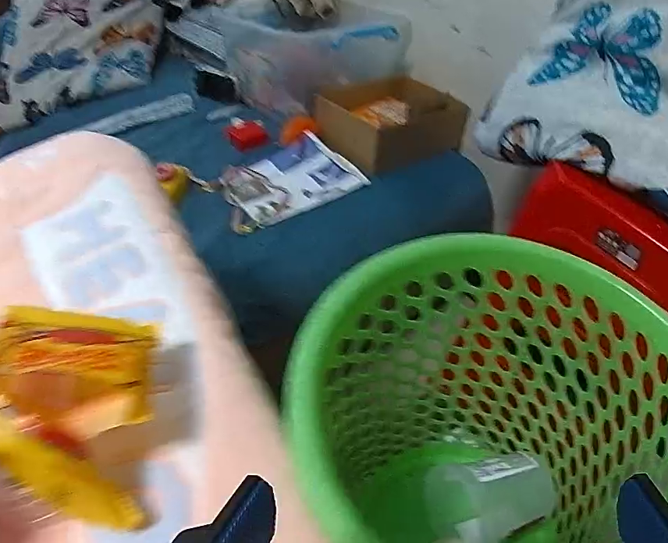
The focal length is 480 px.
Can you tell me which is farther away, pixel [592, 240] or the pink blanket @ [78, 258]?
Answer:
Pixel [592, 240] is the farther one.
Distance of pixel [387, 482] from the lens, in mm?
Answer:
I'd estimate 405 millimetres.
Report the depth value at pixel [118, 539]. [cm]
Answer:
About 16.7 centimetres.
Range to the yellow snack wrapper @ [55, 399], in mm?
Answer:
165 millimetres.
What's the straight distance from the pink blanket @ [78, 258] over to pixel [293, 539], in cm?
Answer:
23.7 centimetres or so.
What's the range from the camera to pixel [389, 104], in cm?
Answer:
I'd say 108.0 centimetres.
